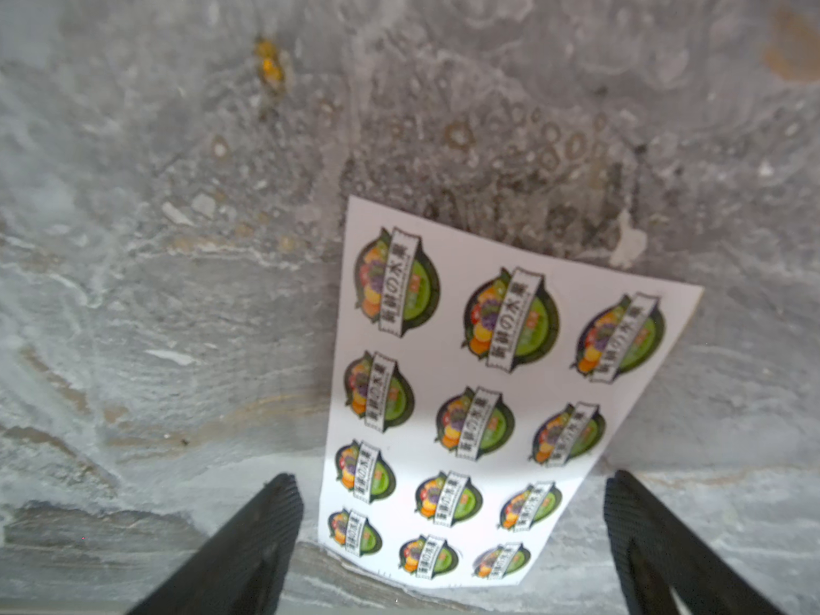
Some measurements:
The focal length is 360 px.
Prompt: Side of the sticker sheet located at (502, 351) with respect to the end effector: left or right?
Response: right

